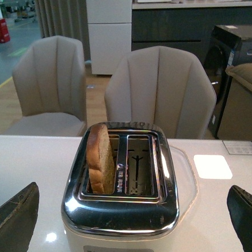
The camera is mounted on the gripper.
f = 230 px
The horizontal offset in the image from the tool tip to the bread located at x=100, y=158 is 0.028 meters left.
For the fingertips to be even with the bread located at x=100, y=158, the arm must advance 0.197 meters.
